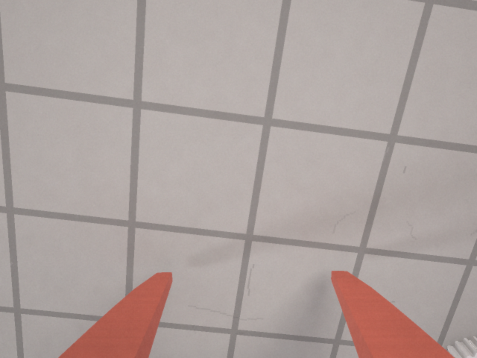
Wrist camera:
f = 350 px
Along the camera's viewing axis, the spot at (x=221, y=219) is 14 cm out.
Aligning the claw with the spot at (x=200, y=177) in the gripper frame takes 2 cm left and 4 cm up.
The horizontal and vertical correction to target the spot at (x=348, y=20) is 3 cm right and 9 cm up.
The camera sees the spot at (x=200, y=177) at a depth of 13 cm.
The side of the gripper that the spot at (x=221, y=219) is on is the left.
